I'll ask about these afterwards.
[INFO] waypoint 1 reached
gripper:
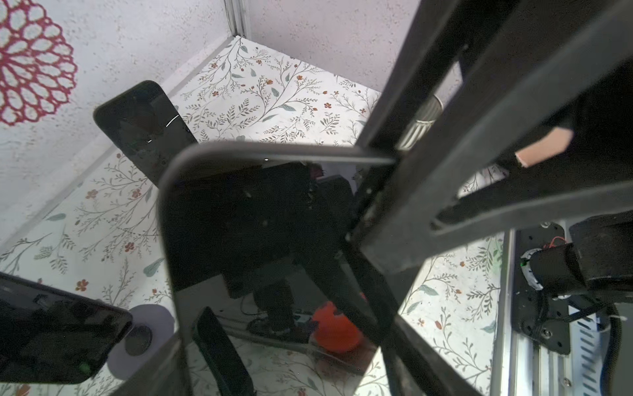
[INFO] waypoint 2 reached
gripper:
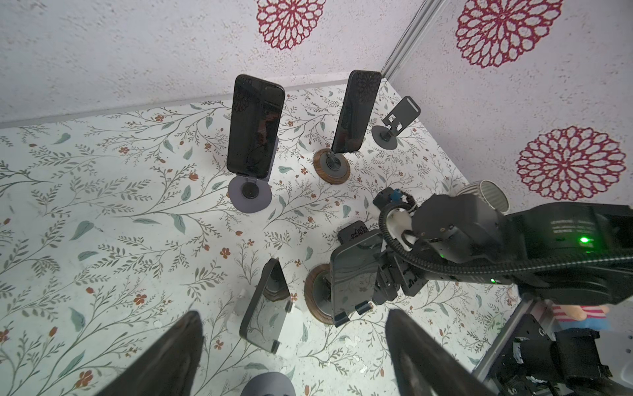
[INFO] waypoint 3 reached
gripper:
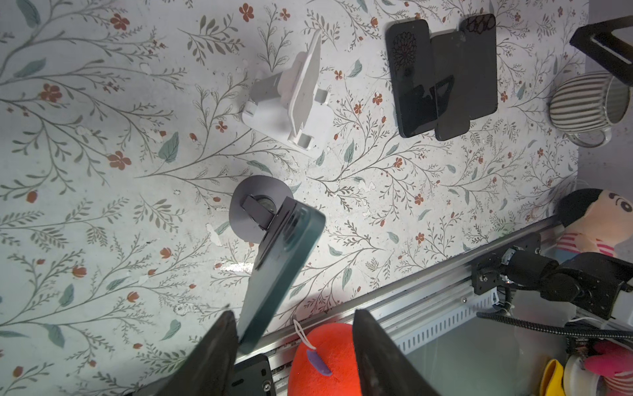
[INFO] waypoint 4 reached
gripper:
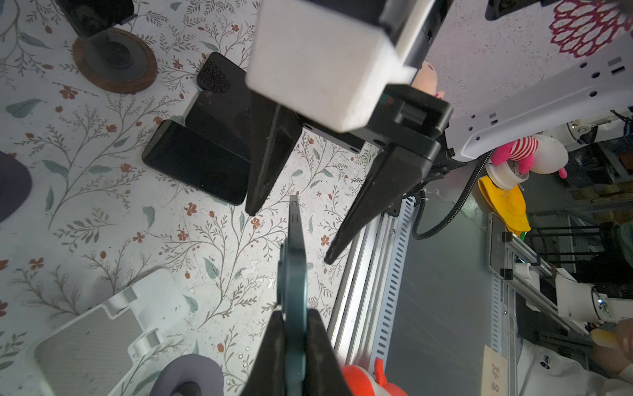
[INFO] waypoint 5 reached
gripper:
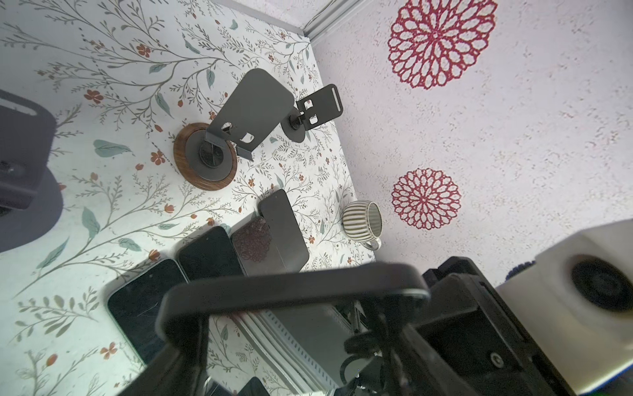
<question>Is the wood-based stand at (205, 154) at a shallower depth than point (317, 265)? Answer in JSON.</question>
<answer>{"estimate": true}</answer>
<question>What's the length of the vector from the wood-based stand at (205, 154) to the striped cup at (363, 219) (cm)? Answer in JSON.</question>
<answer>{"estimate_cm": 37.6}</answer>
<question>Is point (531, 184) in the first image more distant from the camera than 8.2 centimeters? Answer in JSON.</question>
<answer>{"estimate": false}</answer>
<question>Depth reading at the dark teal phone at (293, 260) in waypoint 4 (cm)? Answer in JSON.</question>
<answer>{"estimate_cm": 7.7}</answer>
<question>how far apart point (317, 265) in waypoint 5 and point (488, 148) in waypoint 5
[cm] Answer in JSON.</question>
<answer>{"estimate_cm": 47.4}</answer>
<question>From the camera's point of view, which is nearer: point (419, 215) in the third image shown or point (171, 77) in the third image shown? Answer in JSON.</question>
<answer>{"estimate": "point (171, 77) in the third image shown"}</answer>
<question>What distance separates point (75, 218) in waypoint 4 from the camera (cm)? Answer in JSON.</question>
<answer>{"estimate_cm": 26.1}</answer>
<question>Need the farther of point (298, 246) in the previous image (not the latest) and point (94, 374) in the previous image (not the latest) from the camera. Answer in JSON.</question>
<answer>{"estimate": "point (94, 374) in the previous image (not the latest)"}</answer>
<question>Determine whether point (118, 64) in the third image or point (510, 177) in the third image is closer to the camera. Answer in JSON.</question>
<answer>{"estimate": "point (118, 64) in the third image"}</answer>
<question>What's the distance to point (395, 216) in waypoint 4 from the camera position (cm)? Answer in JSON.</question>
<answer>{"estimate_cm": 48.7}</answer>
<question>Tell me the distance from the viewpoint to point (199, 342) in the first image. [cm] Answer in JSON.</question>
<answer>{"estimate_cm": 6.6}</answer>
